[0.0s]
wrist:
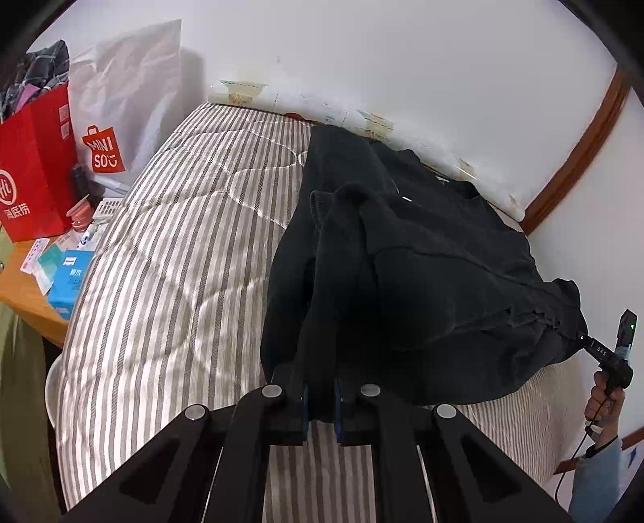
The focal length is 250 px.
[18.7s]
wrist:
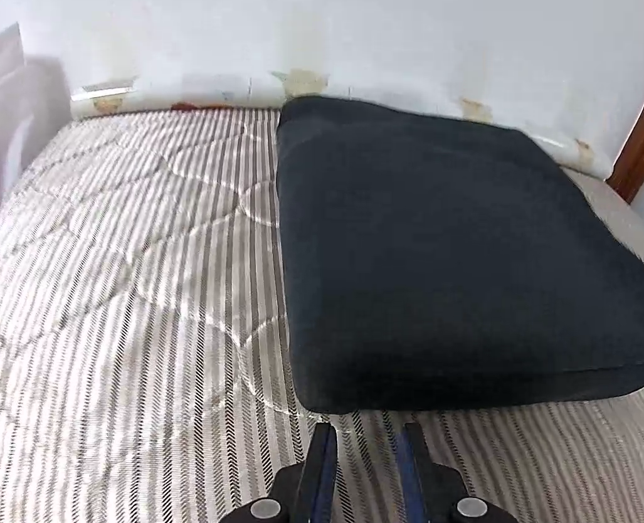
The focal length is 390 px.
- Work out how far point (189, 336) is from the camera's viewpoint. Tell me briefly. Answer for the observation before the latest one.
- The depth of point (189, 336) is 6 inches.
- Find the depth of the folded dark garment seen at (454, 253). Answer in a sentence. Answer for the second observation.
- The range from the camera to the folded dark garment seen at (454, 253) is 8 inches.
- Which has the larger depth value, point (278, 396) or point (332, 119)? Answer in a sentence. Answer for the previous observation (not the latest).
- Out of point (278, 396) and point (332, 119), the one further from the camera is point (332, 119).
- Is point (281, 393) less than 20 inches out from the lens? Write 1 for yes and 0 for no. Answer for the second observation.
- 1
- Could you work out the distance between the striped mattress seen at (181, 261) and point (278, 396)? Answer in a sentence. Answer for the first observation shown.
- Going straight from the striped mattress seen at (181, 261) to point (278, 396) covers 5 inches.
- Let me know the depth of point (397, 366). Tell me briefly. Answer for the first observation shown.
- Point (397, 366) sits 6 inches from the camera.
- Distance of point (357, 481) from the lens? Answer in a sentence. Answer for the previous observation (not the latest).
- The distance from the camera to point (357, 481) comes out to 5 inches.
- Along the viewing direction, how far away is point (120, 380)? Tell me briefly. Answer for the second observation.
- In camera coordinates, point (120, 380) has a depth of 7 inches.
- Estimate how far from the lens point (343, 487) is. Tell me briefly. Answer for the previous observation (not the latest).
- Point (343, 487) has a depth from the camera of 5 inches.
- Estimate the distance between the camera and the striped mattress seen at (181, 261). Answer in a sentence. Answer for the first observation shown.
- The striped mattress seen at (181, 261) is at a depth of 7 inches.
